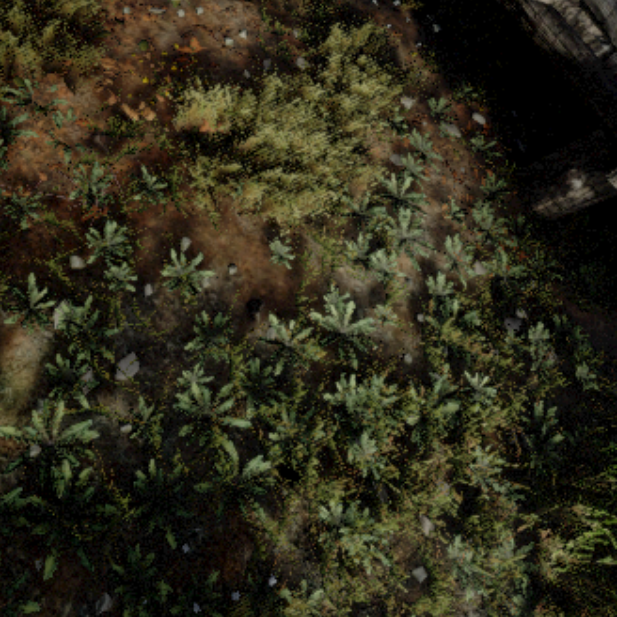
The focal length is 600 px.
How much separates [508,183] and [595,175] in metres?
0.61

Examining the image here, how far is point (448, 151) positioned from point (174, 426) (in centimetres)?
280

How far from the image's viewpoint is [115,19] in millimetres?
3348

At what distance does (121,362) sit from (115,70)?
1712 mm

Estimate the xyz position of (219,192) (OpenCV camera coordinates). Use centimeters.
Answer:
(-52, -67, 335)

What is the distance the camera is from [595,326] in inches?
181

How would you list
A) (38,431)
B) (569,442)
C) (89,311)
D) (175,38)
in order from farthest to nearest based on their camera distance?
1. (569,442)
2. (175,38)
3. (89,311)
4. (38,431)

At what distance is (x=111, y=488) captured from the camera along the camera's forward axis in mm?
2725

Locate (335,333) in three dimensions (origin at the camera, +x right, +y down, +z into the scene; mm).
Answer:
(124, 113, 3449)

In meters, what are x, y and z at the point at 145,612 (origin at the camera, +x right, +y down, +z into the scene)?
(-0.69, 1.21, 2.65)

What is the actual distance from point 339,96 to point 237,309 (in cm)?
163

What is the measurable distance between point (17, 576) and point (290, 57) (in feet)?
10.8

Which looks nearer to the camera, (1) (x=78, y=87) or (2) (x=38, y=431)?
(2) (x=38, y=431)

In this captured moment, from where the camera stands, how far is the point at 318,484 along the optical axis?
3058 millimetres

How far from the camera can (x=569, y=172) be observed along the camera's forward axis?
4.28 meters

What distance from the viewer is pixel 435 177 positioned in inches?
169

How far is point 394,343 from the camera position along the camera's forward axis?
3.69 metres

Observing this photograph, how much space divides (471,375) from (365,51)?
231 centimetres

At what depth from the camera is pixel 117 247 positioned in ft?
9.53

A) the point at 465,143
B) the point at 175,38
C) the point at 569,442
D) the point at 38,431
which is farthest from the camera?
the point at 465,143

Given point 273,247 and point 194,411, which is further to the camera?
point 273,247

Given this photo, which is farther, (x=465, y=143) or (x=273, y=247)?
(x=465, y=143)

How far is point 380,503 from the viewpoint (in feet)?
11.1
